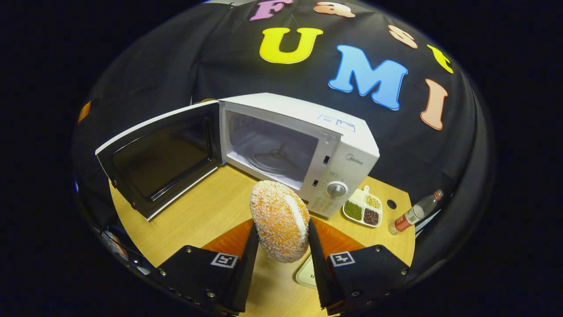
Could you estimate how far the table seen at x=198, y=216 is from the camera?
Around 287 mm
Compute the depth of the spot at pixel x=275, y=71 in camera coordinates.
Around 541 mm
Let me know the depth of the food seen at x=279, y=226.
Around 110 mm
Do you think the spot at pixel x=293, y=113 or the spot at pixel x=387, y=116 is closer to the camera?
The spot at pixel x=293, y=113
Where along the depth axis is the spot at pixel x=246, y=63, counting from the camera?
Around 540 mm
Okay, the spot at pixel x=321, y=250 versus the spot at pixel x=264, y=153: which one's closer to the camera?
The spot at pixel x=321, y=250
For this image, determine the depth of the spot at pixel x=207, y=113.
Around 292 mm
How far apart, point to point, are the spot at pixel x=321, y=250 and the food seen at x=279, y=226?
Around 44 mm
